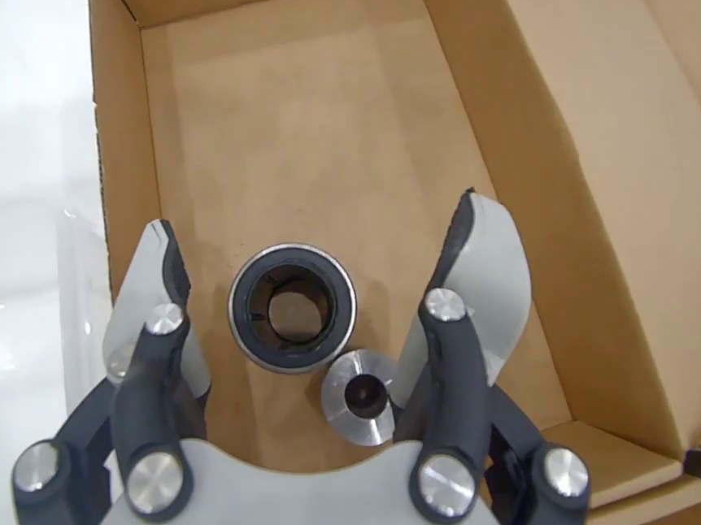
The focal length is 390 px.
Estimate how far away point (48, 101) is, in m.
0.26
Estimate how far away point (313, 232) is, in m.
0.23
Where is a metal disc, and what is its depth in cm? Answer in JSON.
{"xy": [366, 429], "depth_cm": 15.5}
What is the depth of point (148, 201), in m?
0.21
